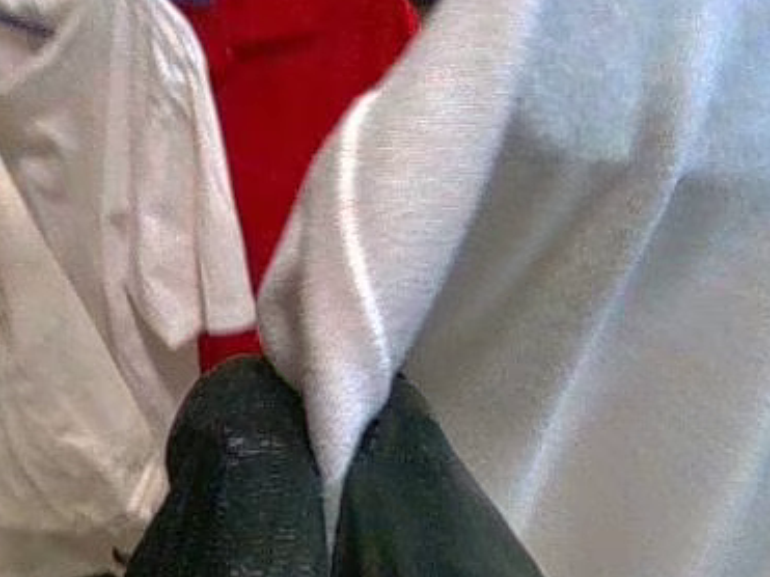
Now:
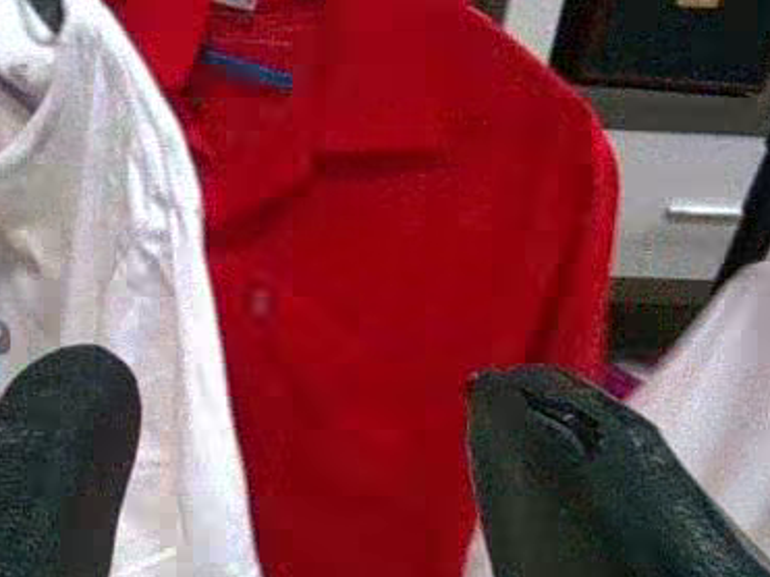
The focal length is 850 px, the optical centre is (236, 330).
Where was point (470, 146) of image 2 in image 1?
[340, 25]
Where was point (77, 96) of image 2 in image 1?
[100, 13]
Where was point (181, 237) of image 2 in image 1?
[184, 94]
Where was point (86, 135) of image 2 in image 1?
[111, 38]
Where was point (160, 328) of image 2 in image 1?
[172, 159]
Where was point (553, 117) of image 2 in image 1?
[388, 0]
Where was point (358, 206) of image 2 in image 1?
[271, 77]
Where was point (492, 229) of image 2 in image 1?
[360, 76]
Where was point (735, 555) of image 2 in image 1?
on the gripper
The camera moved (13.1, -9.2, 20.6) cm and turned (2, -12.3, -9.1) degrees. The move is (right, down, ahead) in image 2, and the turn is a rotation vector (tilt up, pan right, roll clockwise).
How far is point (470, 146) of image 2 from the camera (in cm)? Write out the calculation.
Same point in image 1: (340, 25)
Lens distortion: small
Without the rotation = (340, 25) rotated by (-2, 12.3, 9.1) degrees = (578, 78)
Disparity in x = 578 − 470 = 108 px
Pixels from centre = 578 − 236 = 342 px
Depth = (focal length × move right − pixels from centre × move ahead) ÷ disparity = (850 × 13.1 − 342 × 20.6) ÷ 108 = (11135 − 7045.2) ÷ 108 = 4089.8 ÷ 108 = 37.9 cm
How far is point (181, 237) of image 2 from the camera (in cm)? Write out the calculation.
Same point in image 1: (184, 94)
Lens distortion: small
Without the rotation = (184, 94) rotated by (-2, 12.3, 9.1) degrees = (403, 132)
Disparity in x = 403 − 181 = 222 px
Pixels from centre = 403 − 236 = 167 px
Depth = (focal length × move right − pixels from centre × move ahead) ÷ disparity = (850 × 13.1 − 167 × 20.6) ÷ 222 = (11135 − 3440.2) ÷ 222 = 7694.8 ÷ 222 = 34.7 cm
